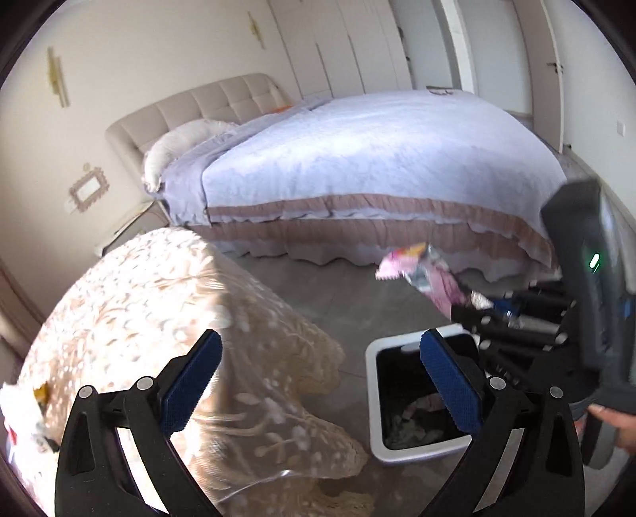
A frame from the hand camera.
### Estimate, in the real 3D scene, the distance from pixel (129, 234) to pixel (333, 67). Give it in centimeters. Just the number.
296

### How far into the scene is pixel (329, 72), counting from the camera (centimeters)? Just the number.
243

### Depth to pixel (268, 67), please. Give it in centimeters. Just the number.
214

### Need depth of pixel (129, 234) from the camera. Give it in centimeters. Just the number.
102

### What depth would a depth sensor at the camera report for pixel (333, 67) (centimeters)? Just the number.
235

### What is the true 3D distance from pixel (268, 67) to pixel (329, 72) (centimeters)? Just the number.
79

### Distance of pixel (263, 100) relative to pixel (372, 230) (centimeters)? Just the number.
214

